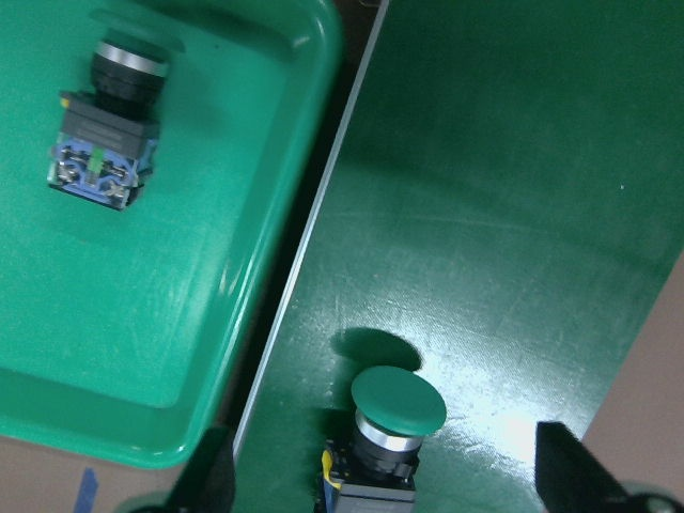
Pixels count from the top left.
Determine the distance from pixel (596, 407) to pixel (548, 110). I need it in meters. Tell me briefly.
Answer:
Straight line: 0.13 metres.
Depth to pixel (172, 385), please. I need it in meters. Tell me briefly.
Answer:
0.28 metres, roughly.
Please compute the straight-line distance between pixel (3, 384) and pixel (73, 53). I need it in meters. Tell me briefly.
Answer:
Close to 0.17 metres.
